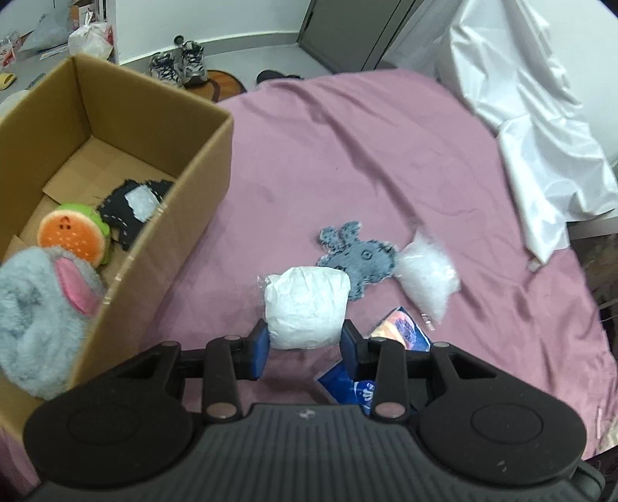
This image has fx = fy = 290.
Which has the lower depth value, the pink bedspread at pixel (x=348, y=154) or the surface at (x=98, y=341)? The surface at (x=98, y=341)
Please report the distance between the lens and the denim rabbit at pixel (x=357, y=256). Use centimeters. 20.2 cm
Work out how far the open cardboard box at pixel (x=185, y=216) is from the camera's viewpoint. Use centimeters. 13.9 cm
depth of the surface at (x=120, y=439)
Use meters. 0.043 m
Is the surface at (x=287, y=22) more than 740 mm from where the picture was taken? Yes
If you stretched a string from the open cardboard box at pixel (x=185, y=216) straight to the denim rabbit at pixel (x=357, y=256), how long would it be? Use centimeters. 11.9 cm
